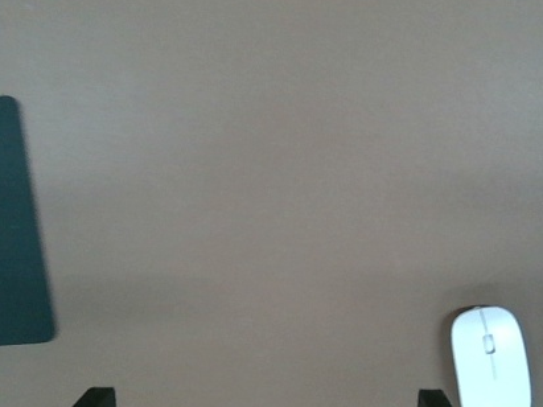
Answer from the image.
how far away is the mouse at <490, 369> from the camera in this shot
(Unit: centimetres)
40.2 cm.
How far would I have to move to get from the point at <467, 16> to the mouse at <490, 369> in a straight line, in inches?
11.1 in.
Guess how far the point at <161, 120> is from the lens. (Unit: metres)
0.418 m.
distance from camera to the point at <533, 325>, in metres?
0.414 m.
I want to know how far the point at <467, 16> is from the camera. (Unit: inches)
15.5 in.
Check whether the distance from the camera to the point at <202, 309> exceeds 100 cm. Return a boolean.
False
